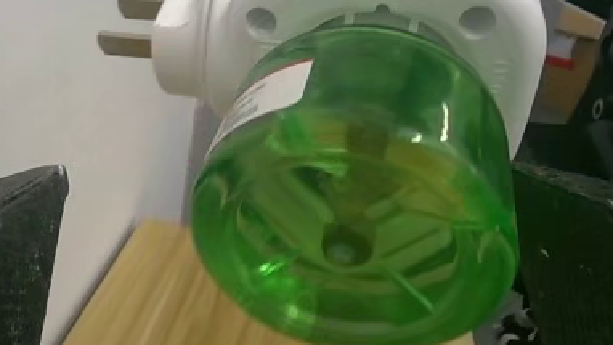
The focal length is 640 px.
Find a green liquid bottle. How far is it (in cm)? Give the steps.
Position in the image: (355, 202)
Edge pixels: (194, 188), (511, 188)
Apparent span = 511 - 194 = 317 px
True span ≈ 4.0 cm
Distance from the camera = focal length × true span / apparent span = 640 × 4.0 / 317 = 8.1 cm
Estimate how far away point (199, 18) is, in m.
0.11
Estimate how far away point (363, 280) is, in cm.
8.6
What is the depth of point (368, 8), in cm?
9.3
